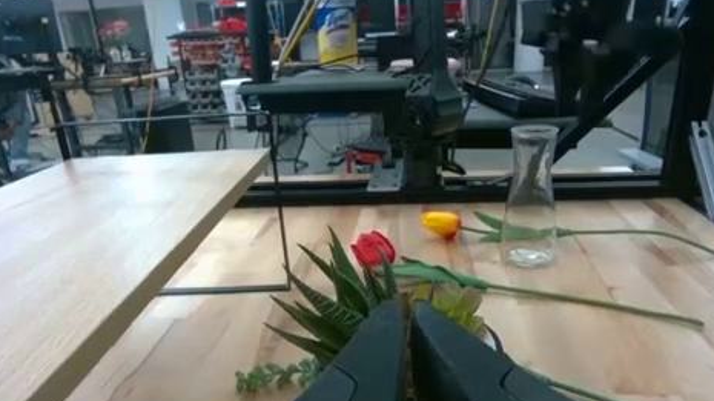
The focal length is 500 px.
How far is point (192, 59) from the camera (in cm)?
369.5
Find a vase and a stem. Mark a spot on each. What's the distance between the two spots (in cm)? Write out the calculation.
Vase: at (527, 231), depth ≈ 54.0 cm
Stem: at (567, 232), depth ≈ 63.7 cm
Offset across the image ≈ 8.4 cm
Depth offset = 63.7 − 54.0 = 9.7 cm
Straight-line distance = √(offset across the image² + depth offset²) = √(8.4² + 9.7²) = 12.8 cm
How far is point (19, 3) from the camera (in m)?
3.129
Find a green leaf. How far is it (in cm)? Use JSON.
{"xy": [318, 324], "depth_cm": 30.2}
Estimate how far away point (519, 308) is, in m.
0.481
